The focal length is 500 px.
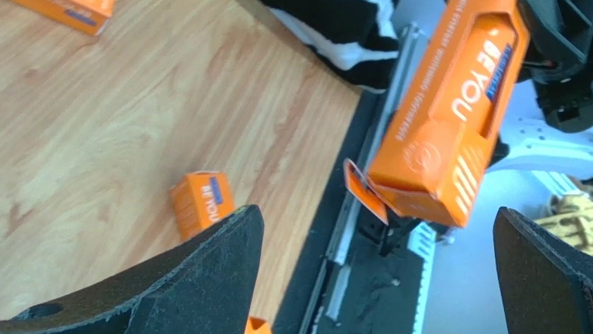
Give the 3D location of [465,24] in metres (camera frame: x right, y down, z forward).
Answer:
(0.077, -0.065, 0.217)

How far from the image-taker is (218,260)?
0.112 metres

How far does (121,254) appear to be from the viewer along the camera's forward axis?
386 mm

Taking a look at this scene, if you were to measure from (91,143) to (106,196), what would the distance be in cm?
4.4

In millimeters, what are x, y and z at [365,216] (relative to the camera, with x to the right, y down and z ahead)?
(77, 54, 542)

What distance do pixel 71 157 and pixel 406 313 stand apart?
346mm

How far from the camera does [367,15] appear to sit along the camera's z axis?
1.830ft

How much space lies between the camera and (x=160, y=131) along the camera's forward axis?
44.4 cm

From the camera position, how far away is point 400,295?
52.5 cm

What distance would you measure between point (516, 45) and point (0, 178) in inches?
13.14

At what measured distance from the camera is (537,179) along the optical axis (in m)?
0.839

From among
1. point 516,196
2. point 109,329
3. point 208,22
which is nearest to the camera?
point 109,329

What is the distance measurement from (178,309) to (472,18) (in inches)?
7.30

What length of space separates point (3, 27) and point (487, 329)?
0.579 meters

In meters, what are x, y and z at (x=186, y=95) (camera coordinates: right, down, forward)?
(-0.097, -0.065, 0.474)

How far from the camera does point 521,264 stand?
115 millimetres

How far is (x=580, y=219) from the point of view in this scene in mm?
730

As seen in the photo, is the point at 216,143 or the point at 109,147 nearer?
the point at 109,147

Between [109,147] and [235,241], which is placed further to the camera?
[109,147]

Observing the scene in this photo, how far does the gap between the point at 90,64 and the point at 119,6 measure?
7.1 cm

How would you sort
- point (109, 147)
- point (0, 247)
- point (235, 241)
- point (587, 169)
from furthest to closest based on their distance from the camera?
point (587, 169) → point (109, 147) → point (0, 247) → point (235, 241)

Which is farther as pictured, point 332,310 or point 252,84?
point 252,84

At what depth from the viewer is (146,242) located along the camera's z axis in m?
0.400
